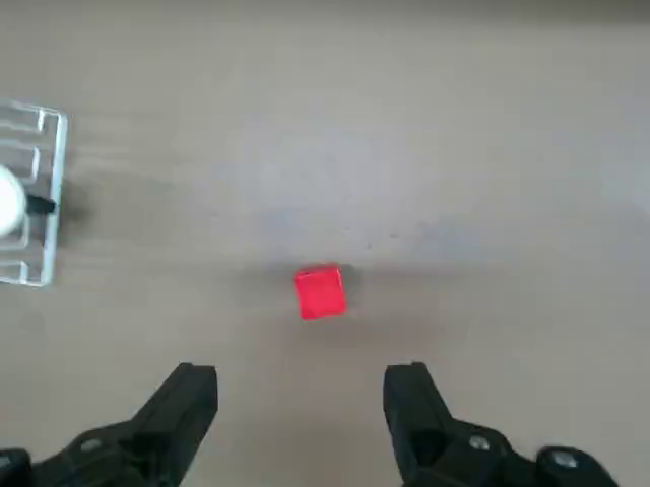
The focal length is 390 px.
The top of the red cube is 9.7 centimeters above the work surface.
